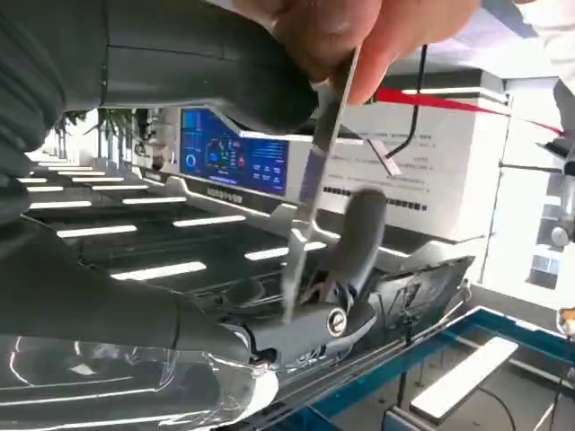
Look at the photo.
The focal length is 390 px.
Relative to the camera, the surface at column 505, row 279 sits at a depth of 5.81 meters.
Relative to the surface at column 463, row 119, the surface at column 509, row 255 is further back by 0.77 meters.
The z-distance from the camera to the surface at column 414, row 196 is 5.54 meters.
Between the surface at column 444, row 86 and the surface at column 363, row 179, the more distant from the lens is the surface at column 363, row 179.
